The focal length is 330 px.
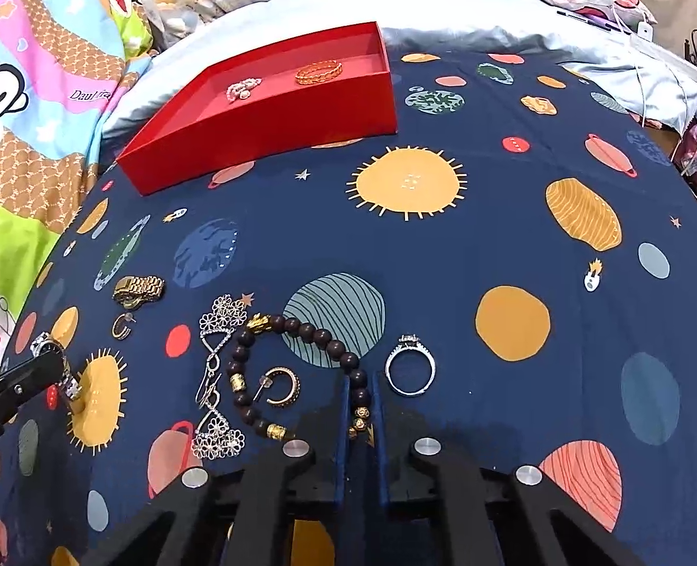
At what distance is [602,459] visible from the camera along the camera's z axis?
85mm

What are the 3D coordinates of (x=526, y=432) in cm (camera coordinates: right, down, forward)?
(6.7, 5.5, 10.0)

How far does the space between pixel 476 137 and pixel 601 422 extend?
0.636 ft

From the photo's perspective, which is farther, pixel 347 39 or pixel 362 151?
pixel 347 39

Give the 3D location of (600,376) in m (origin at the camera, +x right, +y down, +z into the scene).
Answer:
(0.106, 0.037, 0.103)

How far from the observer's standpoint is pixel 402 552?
0.086 metres

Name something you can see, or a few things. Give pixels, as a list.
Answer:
- dark bead bracelet (301,367)
- silver ring (410,367)

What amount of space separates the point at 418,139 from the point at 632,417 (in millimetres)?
210

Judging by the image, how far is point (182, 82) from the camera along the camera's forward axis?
38.9cm

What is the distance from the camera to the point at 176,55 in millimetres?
617

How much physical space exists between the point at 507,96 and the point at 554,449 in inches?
11.18

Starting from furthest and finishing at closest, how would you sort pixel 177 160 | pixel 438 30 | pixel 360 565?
pixel 438 30 → pixel 177 160 → pixel 360 565

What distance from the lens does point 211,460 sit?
0.391 feet

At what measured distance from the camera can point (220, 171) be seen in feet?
0.795

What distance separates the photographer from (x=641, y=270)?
0.123 m

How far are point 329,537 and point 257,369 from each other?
0.259ft

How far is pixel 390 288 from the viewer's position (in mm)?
149

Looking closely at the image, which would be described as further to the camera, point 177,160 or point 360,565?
point 177,160
